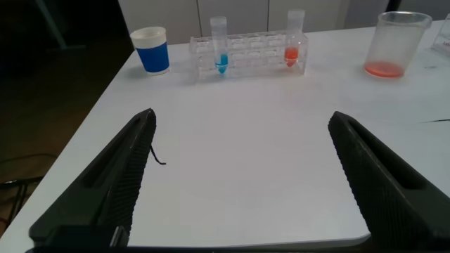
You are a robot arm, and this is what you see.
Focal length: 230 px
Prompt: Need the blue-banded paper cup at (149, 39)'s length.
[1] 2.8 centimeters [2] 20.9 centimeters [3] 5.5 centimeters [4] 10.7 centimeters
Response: 4

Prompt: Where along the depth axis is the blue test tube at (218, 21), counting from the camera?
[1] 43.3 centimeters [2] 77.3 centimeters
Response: 1

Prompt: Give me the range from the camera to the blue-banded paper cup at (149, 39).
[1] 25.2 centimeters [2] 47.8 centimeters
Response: 2

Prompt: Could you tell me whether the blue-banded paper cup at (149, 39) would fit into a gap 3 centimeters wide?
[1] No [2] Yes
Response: 1

